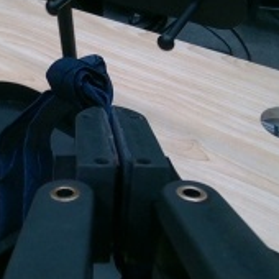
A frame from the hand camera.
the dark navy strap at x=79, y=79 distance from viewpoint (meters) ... 0.132
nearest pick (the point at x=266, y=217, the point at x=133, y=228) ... point at x=133, y=228
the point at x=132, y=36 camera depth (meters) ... 0.505
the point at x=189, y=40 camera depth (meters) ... 1.666
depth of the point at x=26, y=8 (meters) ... 0.562
